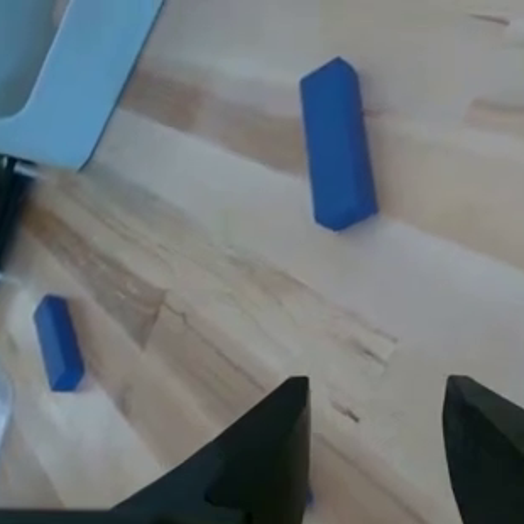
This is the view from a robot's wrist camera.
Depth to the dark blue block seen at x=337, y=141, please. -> 0.241m
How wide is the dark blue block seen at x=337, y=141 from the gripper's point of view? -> 0.028m
